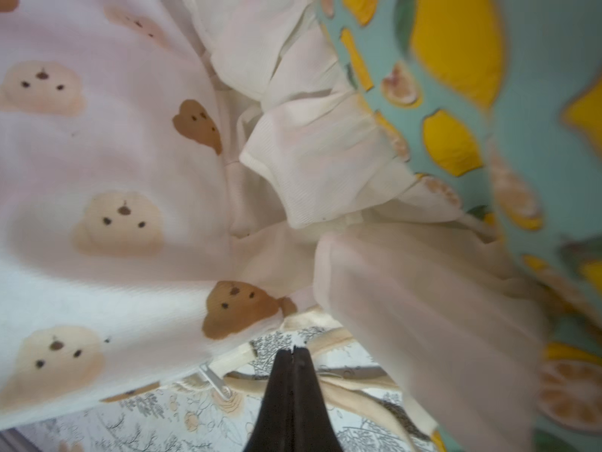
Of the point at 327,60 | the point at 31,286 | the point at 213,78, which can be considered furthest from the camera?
the point at 213,78

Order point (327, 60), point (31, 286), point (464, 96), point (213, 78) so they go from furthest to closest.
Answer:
point (213, 78) → point (327, 60) → point (31, 286) → point (464, 96)

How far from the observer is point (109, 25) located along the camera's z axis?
13.1 cm

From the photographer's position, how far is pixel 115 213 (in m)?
0.109

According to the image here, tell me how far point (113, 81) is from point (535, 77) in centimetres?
16.4

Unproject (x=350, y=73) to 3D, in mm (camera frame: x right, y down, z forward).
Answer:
(20, -59, 105)

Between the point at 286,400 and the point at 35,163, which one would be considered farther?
the point at 35,163

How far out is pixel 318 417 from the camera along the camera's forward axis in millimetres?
64

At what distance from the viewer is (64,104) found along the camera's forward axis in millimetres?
109

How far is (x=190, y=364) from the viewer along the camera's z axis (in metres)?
0.116

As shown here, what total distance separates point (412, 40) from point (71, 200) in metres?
0.133

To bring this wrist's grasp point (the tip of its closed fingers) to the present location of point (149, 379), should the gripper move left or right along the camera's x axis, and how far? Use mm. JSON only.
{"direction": "left", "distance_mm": 65}

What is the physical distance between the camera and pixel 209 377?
22.6cm

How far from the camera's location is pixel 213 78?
0.538ft

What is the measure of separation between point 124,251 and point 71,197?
0.028 m

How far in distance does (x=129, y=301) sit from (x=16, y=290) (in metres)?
0.036

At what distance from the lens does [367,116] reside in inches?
4.47

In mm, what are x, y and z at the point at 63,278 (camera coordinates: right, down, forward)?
(-90, 19, 92)

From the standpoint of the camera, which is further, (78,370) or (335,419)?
(335,419)

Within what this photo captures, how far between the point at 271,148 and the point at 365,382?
156mm

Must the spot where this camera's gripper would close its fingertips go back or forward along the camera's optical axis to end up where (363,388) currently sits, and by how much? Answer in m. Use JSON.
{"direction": "forward", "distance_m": 0.080}

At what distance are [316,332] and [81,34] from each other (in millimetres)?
215

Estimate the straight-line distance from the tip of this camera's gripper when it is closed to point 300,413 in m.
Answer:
0.031

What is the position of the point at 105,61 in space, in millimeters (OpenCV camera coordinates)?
(-100, -78, 125)

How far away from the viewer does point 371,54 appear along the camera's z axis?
8.6cm

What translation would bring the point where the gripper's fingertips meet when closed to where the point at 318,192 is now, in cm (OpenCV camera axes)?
(1.1, -6.4, 2.3)
